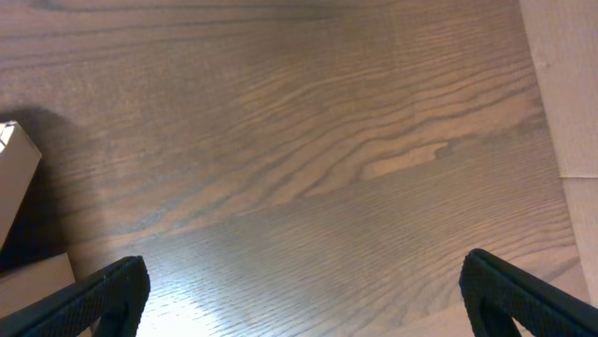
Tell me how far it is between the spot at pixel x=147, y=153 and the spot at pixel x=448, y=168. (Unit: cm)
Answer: Around 34.8 cm.
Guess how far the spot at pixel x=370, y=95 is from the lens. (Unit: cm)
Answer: The depth is 35.8 cm.
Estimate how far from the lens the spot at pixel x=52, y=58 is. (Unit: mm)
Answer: Close to 296 mm.
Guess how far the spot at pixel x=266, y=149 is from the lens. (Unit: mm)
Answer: Around 333 mm.
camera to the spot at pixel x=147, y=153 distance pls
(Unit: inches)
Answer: It's 12.2 in away.
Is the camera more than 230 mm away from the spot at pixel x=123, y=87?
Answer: yes
